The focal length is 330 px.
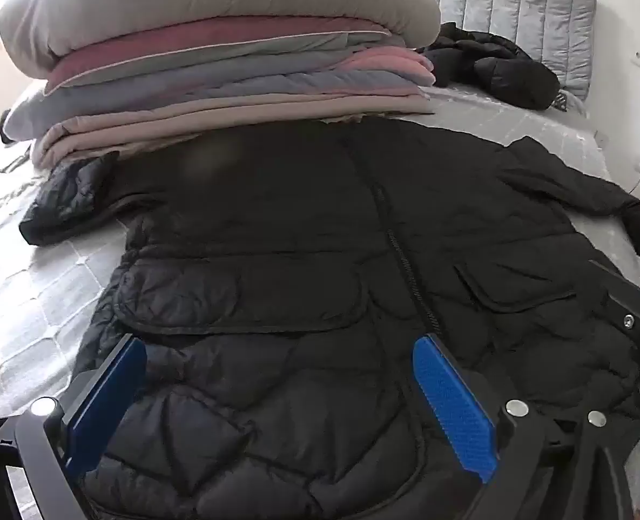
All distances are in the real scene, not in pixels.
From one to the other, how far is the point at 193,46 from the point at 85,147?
0.899 feet

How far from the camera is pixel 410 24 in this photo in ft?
2.134

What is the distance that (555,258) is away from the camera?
338 millimetres

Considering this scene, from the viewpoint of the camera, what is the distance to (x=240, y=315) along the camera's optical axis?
27.5cm

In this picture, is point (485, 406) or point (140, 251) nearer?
point (485, 406)

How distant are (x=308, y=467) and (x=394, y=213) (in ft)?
1.020

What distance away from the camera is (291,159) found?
0.500 meters

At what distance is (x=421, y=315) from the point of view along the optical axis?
29.4 centimetres

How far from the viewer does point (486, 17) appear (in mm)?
1272

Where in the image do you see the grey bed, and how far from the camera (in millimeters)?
(9,323), 250 millimeters

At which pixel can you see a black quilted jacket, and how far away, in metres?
(280, 281), 0.311 metres

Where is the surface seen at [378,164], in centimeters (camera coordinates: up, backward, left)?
(14.9, -50.8, -9.5)

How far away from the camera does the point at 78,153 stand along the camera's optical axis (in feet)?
1.570

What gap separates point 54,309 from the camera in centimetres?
27.9

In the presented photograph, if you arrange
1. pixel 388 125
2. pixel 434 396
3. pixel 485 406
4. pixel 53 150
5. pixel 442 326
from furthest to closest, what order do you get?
1. pixel 388 125
2. pixel 53 150
3. pixel 442 326
4. pixel 434 396
5. pixel 485 406

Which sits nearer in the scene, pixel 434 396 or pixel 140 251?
pixel 434 396

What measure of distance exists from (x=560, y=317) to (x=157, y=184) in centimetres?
53.3

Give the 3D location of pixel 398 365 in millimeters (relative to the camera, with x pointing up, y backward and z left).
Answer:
(-83, -252, -63)

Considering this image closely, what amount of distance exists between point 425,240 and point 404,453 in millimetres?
238
